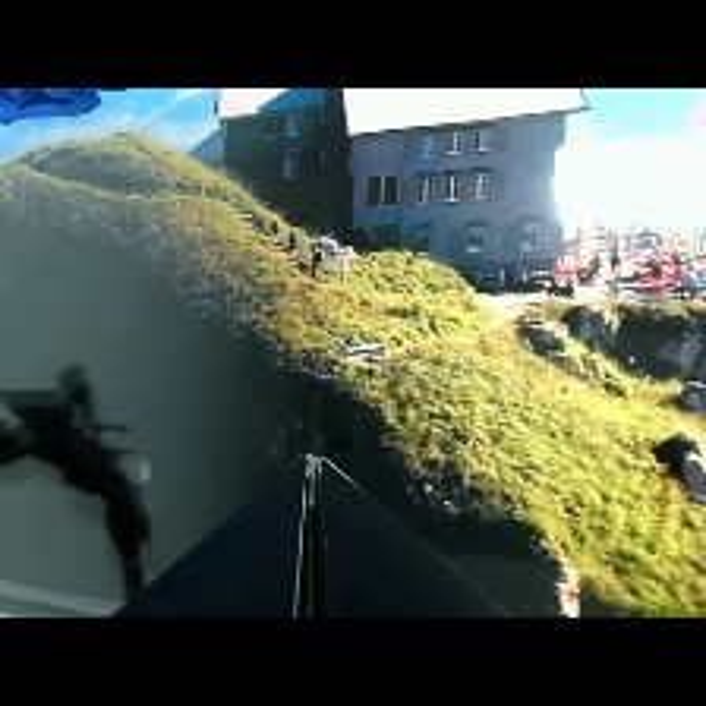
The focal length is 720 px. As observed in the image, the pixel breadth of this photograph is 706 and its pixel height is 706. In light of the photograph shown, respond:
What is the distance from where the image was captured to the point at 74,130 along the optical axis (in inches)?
25.81
